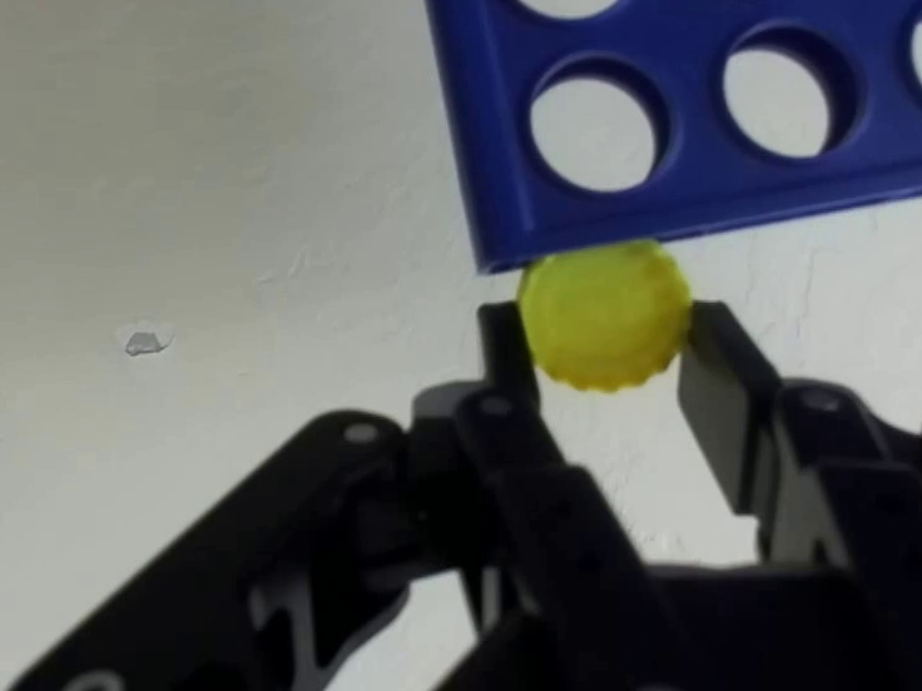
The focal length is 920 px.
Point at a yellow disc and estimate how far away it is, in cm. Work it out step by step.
Pixel: (606, 298)
Endpoints: (526, 332), (689, 305)
Size in pixels = √((689 - 526)² + (332 - 305)²) = 165 px
Actual size ≈ 2.9 cm
Distance = focal length × actual size / size in pixels = 920 × 2.9 / 165 = 16.2 cm
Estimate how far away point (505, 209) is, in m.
0.145
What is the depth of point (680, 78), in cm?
15.4
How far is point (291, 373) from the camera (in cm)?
35.5
